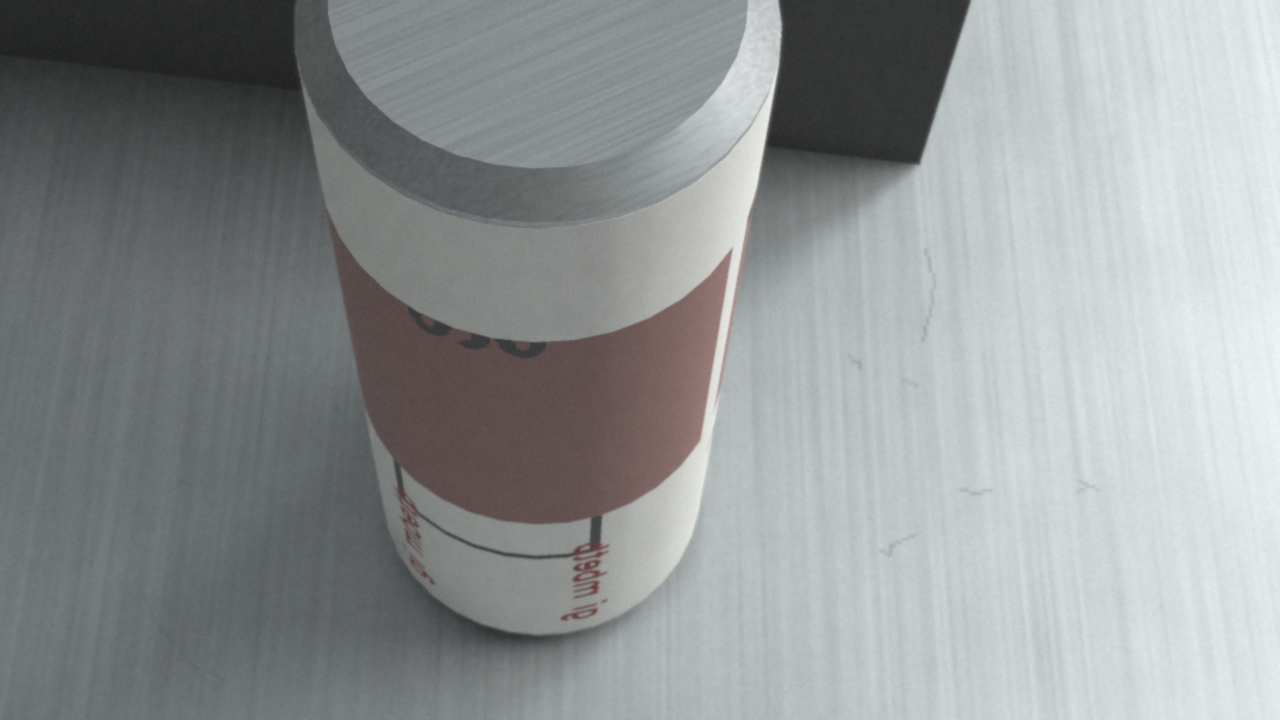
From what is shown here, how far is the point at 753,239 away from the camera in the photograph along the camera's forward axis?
0.346 meters

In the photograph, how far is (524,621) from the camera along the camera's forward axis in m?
0.299

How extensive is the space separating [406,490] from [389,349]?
0.045 meters

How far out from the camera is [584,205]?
194 mm

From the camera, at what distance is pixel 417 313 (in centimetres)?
21.8

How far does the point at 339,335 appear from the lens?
0.333 metres

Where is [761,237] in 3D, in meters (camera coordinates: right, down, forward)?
(0.022, -0.022, 0.347)

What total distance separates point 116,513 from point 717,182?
155 millimetres

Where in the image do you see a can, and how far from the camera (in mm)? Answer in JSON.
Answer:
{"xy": [539, 276], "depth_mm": 203}

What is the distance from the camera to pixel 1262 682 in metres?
0.311

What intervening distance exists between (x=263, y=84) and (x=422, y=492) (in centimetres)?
12.0

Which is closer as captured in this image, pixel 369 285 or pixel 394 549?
pixel 369 285

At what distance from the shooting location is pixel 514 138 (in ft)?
0.635

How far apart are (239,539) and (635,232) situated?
0.459 feet

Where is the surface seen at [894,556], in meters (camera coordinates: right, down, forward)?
(0.043, 0.033, 0.318)

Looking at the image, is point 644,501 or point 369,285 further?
point 644,501

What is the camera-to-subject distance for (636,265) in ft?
0.676

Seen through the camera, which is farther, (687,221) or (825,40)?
(825,40)
